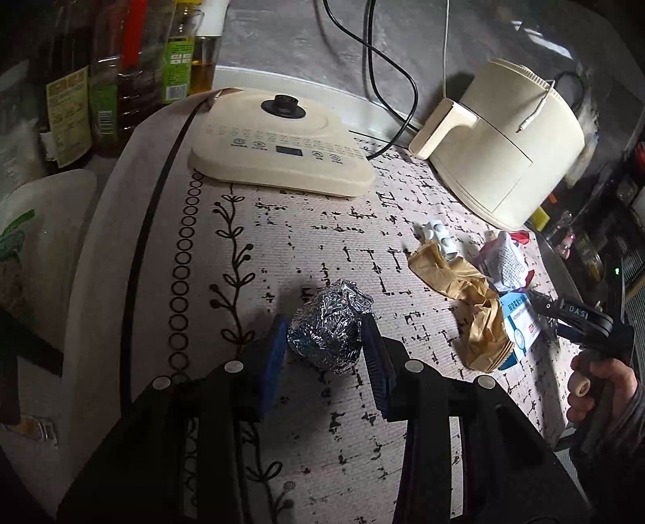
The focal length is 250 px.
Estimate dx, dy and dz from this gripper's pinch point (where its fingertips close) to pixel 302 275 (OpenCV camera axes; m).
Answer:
(-0.012, -0.024, 0.032)

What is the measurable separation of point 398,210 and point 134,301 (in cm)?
25.1

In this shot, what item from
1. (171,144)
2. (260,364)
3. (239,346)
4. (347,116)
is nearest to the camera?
(260,364)

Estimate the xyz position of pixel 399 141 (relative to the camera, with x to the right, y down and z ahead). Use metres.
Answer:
(0.148, -0.225, 0.420)

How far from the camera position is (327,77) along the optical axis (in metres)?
0.33

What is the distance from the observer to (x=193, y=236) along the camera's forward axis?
15.1cm

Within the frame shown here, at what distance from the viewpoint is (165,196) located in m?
0.16

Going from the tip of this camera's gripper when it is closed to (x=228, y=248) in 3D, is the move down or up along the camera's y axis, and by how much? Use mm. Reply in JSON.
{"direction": "up", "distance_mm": 42}

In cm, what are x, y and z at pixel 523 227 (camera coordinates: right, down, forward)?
(43.7, -6.9, 40.3)

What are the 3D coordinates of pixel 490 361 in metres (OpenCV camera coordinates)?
(0.125, 0.075, 0.141)

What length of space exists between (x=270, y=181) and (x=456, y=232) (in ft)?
0.76

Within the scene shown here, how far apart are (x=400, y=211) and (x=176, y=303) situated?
229 mm

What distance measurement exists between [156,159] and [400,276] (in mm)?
235

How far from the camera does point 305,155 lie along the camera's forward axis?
20.6cm

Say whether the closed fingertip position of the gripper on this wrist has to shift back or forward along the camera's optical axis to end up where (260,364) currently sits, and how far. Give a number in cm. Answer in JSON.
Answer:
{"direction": "back", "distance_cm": 5.6}

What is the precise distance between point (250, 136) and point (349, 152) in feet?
0.33

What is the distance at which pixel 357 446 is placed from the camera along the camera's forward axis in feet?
0.34

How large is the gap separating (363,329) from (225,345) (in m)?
0.07

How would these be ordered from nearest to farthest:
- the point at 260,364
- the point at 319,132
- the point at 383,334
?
the point at 260,364
the point at 383,334
the point at 319,132

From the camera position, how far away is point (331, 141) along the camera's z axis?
242 millimetres

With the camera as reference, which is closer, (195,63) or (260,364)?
(260,364)

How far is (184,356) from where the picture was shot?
0.11m

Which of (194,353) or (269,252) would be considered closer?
(194,353)

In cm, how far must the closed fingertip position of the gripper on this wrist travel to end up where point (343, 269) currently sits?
5.7

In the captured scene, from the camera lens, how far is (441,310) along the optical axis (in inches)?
7.40

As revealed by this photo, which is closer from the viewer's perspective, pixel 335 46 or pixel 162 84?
pixel 162 84

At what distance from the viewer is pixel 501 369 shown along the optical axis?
0.537 feet
